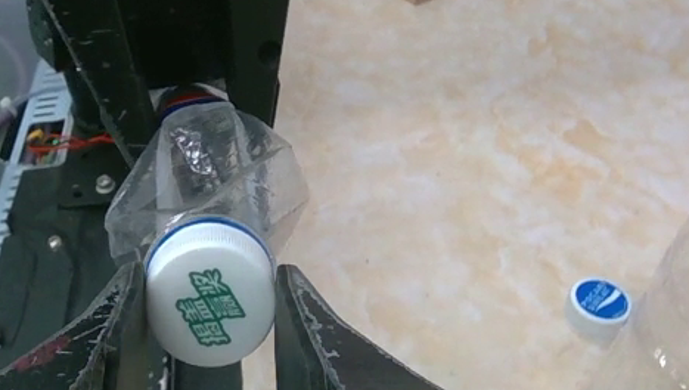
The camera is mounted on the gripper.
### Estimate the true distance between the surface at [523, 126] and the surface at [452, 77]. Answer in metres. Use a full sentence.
A string stretched from the surface at [523, 126] to the surface at [452, 77] would measure 0.073 m.

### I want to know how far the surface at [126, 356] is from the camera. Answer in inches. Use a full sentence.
From the lens, the surface at [126, 356] is about 4.0 in away.

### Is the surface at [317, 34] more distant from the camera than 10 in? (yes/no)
yes

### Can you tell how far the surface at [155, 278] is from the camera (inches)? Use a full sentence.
Seen from the camera, the surface at [155, 278] lies at a depth of 5.2 in.

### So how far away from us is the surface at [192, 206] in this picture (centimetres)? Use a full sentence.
The surface at [192, 206] sits 17.0 cm from the camera.

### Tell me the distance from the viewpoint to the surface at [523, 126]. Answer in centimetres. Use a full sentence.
From the viewpoint of this photo, the surface at [523, 126] is 47.8 cm away.

